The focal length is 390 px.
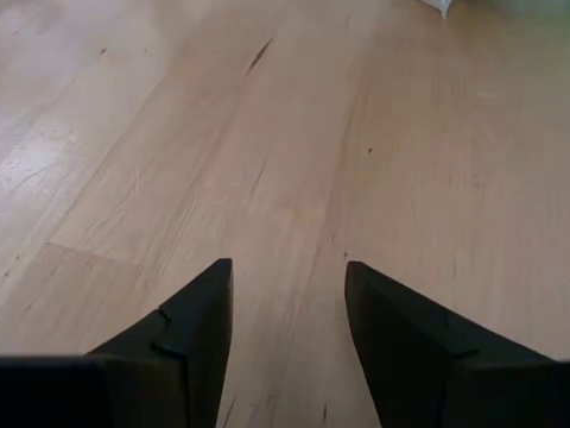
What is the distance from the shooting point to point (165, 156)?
0.15 m

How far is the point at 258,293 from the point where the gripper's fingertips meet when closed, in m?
0.01

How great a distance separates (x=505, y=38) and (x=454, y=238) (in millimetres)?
119

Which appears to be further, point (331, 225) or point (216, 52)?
point (216, 52)

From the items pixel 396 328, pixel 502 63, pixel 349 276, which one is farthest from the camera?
pixel 502 63

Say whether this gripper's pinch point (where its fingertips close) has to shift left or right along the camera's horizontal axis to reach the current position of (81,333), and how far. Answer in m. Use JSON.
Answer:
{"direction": "left", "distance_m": 0.064}

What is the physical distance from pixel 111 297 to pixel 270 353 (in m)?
0.05

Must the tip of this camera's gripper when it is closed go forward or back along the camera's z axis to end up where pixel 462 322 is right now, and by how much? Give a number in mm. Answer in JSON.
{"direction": "back", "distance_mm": 37}

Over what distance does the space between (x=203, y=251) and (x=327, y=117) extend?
7.7cm

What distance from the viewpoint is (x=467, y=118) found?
157 mm

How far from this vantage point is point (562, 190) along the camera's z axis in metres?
0.14

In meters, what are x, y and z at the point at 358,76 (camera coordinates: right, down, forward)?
(0.033, -0.062, 0.176)

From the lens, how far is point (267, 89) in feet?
0.57

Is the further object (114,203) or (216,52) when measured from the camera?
(216,52)

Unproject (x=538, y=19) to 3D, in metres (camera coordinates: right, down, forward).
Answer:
(0.122, -0.093, 0.193)

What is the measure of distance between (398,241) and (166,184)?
8.6cm

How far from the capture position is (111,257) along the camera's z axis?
0.13 m

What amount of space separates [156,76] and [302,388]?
156mm

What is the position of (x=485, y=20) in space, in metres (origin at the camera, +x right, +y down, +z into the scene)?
(0.098, -0.095, 0.196)

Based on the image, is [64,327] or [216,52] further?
[216,52]

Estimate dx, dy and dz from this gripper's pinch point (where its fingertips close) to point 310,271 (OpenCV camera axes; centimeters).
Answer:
(0.5, 0.0, 1.2)

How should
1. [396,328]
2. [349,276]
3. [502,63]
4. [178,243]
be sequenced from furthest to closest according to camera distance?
[502,63] > [178,243] > [349,276] > [396,328]

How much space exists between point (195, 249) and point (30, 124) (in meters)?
0.11

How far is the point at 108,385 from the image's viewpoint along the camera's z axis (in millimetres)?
34

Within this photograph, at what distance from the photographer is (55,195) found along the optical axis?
14.4 cm

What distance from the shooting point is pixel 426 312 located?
0.251 feet

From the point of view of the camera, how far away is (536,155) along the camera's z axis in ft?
0.47
